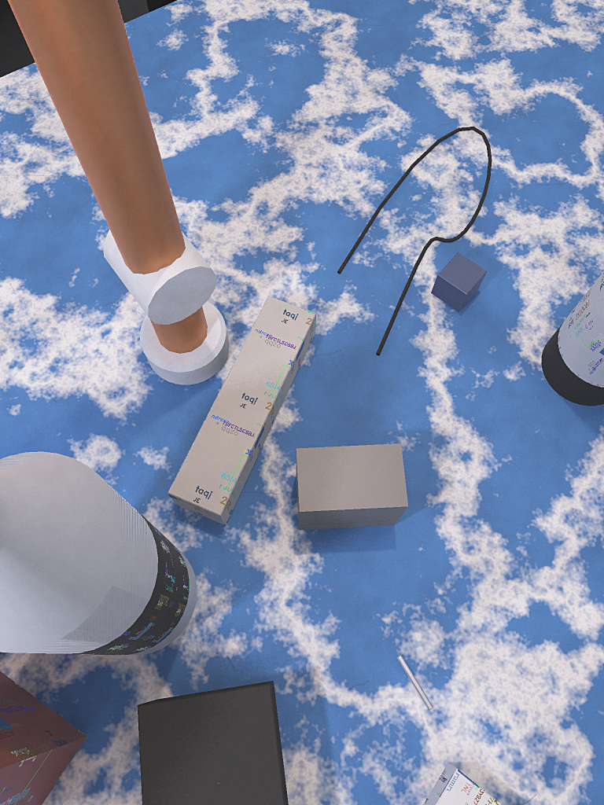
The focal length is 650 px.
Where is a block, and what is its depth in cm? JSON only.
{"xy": [350, 486], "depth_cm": 46.6}
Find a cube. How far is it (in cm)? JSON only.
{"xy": [458, 281], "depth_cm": 57.4}
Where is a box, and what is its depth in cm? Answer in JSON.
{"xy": [244, 411], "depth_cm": 52.0}
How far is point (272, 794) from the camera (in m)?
0.398
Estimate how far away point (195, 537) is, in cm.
52.1
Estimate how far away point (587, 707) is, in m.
0.478
